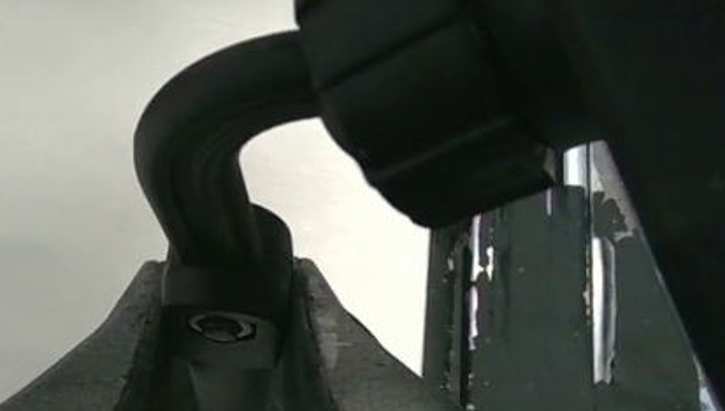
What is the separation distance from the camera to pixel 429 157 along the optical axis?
77 millimetres

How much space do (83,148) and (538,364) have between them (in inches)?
9.36

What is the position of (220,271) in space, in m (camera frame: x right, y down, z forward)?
(-0.021, 0.010, 0.112)

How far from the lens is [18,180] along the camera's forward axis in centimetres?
33.2

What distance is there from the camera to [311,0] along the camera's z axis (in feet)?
0.24

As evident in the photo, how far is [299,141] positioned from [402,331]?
0.10m

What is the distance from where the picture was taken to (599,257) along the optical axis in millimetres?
399

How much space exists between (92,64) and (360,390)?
12.43 inches

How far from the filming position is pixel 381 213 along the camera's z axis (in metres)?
0.38

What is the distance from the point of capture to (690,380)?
0.39m

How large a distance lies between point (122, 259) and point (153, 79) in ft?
0.30

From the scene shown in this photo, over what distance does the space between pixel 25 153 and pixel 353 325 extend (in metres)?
0.28

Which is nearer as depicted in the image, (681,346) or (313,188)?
(313,188)

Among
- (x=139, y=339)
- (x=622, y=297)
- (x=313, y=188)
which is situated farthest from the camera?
(x=622, y=297)

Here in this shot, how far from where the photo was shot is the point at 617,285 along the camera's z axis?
39.7 centimetres

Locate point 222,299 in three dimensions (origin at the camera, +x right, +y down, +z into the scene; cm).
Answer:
(-2.1, 1.4, 11.2)

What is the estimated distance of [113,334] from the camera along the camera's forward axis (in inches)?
3.94

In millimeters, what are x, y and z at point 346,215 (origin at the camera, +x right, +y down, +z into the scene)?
(-9, 4, 373)

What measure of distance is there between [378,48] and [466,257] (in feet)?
1.04

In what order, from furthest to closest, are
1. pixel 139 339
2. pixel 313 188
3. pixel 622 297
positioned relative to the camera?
pixel 622 297 > pixel 313 188 > pixel 139 339

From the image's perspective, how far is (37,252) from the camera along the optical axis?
325 mm

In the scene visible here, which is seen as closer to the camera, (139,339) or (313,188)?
(139,339)
